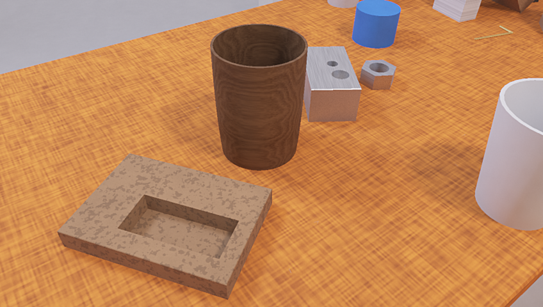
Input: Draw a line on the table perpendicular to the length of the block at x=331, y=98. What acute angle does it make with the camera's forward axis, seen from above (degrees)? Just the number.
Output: 87
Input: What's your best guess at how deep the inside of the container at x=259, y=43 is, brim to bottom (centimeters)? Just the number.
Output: 11
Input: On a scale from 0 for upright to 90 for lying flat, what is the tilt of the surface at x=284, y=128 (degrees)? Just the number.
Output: 2
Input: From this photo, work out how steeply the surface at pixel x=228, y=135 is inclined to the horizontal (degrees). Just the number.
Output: 87
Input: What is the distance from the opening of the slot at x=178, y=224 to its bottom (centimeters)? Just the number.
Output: 2
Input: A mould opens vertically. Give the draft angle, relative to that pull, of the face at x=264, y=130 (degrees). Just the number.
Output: 2
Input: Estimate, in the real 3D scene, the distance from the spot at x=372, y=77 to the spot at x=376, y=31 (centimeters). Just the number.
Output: 11
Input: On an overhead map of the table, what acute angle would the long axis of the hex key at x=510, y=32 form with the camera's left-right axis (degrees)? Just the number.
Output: 20
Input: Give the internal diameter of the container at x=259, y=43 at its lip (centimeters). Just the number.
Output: 8
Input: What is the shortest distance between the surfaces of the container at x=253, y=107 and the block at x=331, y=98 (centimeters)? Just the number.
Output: 3
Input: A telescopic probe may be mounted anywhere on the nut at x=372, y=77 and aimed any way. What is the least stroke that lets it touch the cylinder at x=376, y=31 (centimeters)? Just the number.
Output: 7
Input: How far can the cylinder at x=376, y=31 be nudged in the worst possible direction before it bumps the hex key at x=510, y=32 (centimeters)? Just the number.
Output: 12
